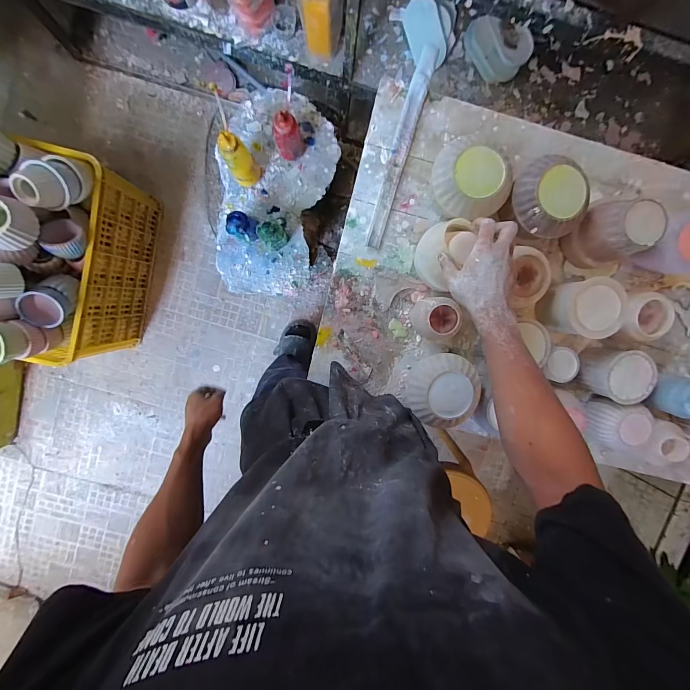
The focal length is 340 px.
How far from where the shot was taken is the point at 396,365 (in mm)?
664

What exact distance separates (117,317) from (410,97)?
3.687 ft

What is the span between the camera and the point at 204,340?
1371 millimetres

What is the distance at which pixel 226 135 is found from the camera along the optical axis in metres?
0.761

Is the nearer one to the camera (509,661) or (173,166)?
(509,661)

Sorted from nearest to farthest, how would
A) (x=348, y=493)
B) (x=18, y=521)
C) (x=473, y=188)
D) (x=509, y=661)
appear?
(x=509, y=661)
(x=348, y=493)
(x=473, y=188)
(x=18, y=521)

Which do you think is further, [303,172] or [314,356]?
[303,172]

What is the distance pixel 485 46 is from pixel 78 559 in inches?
93.72

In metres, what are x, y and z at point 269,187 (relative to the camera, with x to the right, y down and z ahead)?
(-0.214, -0.443, 0.958)

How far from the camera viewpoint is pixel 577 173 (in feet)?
1.721

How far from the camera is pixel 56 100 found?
126.7cm

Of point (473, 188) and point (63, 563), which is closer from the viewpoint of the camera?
point (473, 188)

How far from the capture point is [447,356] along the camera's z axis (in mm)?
580

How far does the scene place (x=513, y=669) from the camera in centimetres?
18.4

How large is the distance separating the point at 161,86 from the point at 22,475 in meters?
1.629

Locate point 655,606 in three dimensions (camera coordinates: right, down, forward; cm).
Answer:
(21.2, 17.9, 23.2)

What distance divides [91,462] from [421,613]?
1.651 meters

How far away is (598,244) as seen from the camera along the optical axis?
573mm

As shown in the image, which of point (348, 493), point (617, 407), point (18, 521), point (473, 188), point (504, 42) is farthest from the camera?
point (18, 521)

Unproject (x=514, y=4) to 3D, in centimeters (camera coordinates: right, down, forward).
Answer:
(33.6, -67.4, 67.4)

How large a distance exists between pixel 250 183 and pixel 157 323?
2.399ft

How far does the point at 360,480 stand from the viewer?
354 mm

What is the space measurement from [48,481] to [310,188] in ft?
5.153
